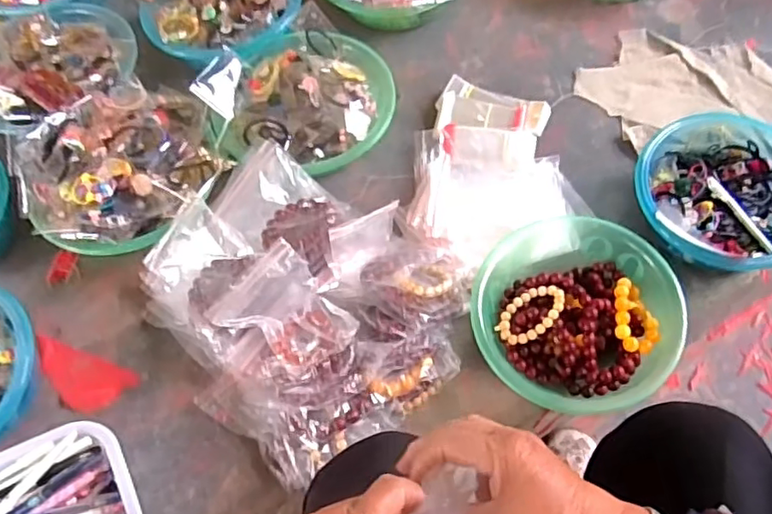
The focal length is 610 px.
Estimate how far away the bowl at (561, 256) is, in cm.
73.3
